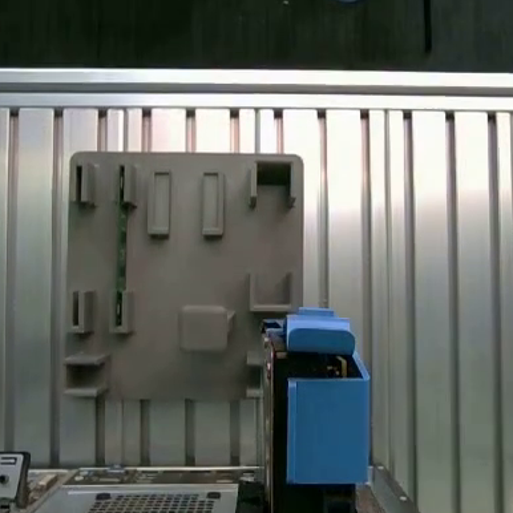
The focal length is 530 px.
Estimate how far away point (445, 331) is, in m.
0.476
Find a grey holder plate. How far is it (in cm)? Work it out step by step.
Location: (185, 241)
Edges: (182, 397), (186, 154)
Span in the image = √((186 - 182)² + (397 - 154)²) = 243 px
Physical span ≈ 21.3 cm
Distance from the camera = focal length · physical span / span in the image = 530 · 21.3 / 243 = 46.5 cm
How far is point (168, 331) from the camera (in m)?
0.458
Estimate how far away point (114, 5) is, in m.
1.300
